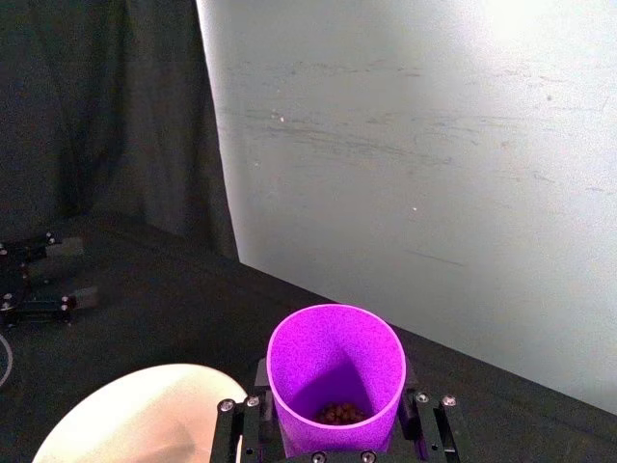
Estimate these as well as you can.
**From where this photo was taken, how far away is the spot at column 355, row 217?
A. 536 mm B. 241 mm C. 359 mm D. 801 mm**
D.

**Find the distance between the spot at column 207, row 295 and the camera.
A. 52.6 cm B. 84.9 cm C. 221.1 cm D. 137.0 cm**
A.

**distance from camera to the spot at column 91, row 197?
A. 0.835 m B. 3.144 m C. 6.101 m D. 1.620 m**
A.

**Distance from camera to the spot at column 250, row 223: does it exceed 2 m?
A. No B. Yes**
A.

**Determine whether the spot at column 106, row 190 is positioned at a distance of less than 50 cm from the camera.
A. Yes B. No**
B.

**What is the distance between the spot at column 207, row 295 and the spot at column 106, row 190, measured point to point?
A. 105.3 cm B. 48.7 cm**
B.

